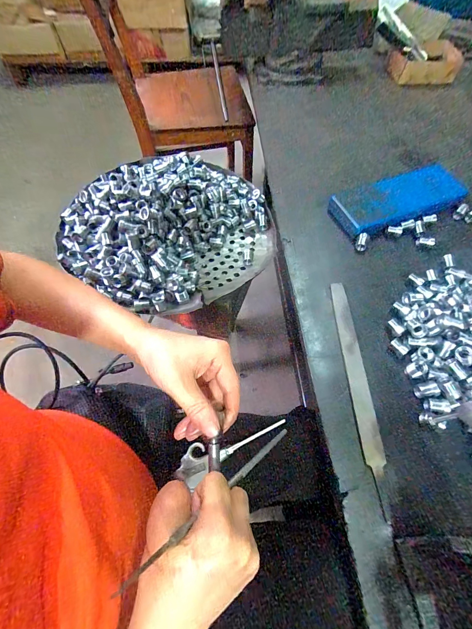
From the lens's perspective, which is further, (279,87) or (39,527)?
(279,87)

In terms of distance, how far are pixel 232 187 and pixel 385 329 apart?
1.282 ft

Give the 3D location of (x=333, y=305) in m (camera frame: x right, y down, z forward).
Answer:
(0.148, -0.013, 0.449)

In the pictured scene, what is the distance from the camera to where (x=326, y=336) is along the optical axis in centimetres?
42.8

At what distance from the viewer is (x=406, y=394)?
38.4 centimetres

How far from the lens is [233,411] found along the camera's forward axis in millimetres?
272

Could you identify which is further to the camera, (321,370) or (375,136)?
(375,136)

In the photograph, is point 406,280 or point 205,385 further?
point 406,280

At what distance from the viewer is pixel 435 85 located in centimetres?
80.0

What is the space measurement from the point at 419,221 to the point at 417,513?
1.449ft

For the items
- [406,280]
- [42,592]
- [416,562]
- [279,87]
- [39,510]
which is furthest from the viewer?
[279,87]

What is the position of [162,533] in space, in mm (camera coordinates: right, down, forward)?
(-50, 151, 209)

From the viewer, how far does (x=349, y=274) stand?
0.47 m

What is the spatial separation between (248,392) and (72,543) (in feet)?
2.50

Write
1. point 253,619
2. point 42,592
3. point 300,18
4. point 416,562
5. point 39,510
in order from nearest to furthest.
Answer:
point 42,592
point 39,510
point 416,562
point 253,619
point 300,18

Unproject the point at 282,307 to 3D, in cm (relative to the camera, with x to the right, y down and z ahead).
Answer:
(15.4, -2.3, 98.2)

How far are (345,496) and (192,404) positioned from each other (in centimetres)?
21.6

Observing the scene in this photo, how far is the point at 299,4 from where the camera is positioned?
64.4cm

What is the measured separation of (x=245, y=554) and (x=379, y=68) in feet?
3.51

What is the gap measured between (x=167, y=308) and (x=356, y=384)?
0.30m

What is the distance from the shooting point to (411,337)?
0.41 meters

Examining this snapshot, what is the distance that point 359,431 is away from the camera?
363 mm

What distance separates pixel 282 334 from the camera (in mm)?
986
